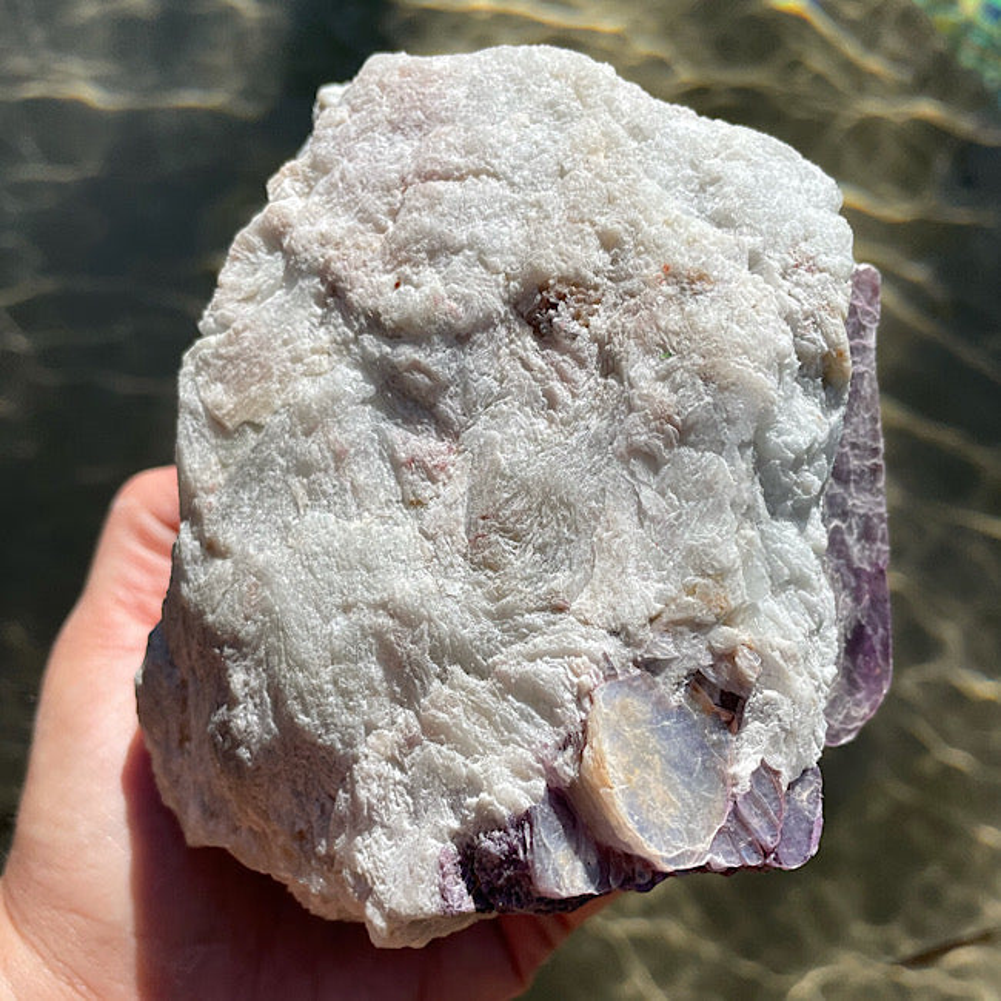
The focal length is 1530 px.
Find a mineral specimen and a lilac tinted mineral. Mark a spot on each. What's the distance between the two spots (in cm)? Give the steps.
Mineral specimen: pixel (519, 504), depth ≈ 21.5 cm
Lilac tinted mineral: pixel (861, 528), depth ≈ 25.2 cm
Offset in the image plane ≈ 5.7 cm
Depth offset = 25.2 − 21.5 = 3.7 cm
Total distance = √(offset in the image plane² + depth offset²) = √(5.7² + 3.7²) = 6.8 cm
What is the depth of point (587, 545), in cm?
21.2
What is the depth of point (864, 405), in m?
0.251
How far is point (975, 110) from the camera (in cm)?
37.0
